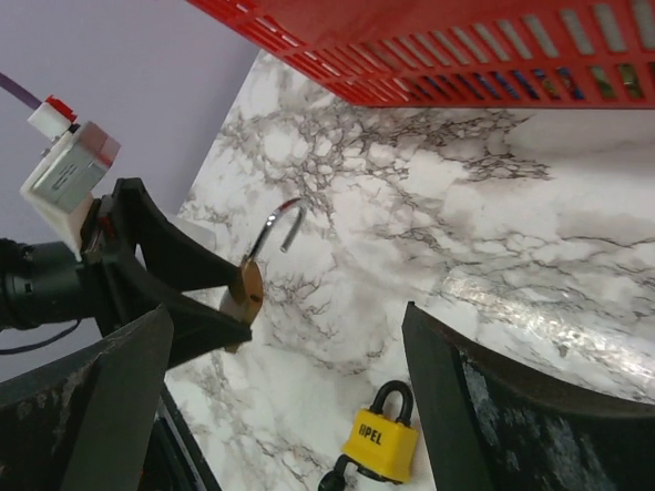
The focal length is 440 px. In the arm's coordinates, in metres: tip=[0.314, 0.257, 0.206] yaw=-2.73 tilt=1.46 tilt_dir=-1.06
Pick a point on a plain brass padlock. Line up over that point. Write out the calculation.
Plain brass padlock: at (242, 300)
Spot straight below the gripper: (507, 410)
Offset right in the picture ≈ -0.136 m
Offset up in the picture ≈ 0.087 m
Picture right, in the arm's axes = (cos(yaw), sin(yaw)) = (cos(-2.73), sin(-2.73)) = (-0.916, -0.400)
Picture up, in the arm's axes = (-sin(yaw), cos(yaw)) = (0.400, -0.916)
Move = offset right * picture right + offset up * picture up = -0.136 * (-0.916, -0.400) + 0.087 * (0.400, -0.916) = (0.159, -0.025) m
Goal = tip + move = (0.314, 0.257) + (0.159, -0.025) = (0.473, 0.232) m
Length of the move = sqrt(0.159^2 + (-0.025)^2) = 0.161 m
Lined up to begin with (within 0.02 m)? 0.161 >= 0.02, so no
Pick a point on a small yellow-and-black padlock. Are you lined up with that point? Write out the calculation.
Small yellow-and-black padlock: at (380, 445)
Spot straight below the gripper: (507, 410)
Offset right in the picture ≈ -0.078 m
Offset up in the picture ≈ -0.014 m
Picture right, in the arm's axes = (cos(yaw), sin(yaw)) = (cos(-2.73), sin(-2.73)) = (-0.916, -0.400)
Picture up, in the arm's axes = (-sin(yaw), cos(yaw)) = (0.400, -0.916)
Move = offset right * picture right + offset up * picture up = -0.078 * (-0.916, -0.400) + (-0.014) * (0.400, -0.916) = (0.066, 0.044) m
Goal = tip + move = (0.314, 0.257) + (0.066, 0.044) = (0.380, 0.301) m
Length of the move = sqrt(0.066^2 + 0.044^2) = 0.079 m
Lined up (within 0.02 m)? 0.079 >= 0.02, so no
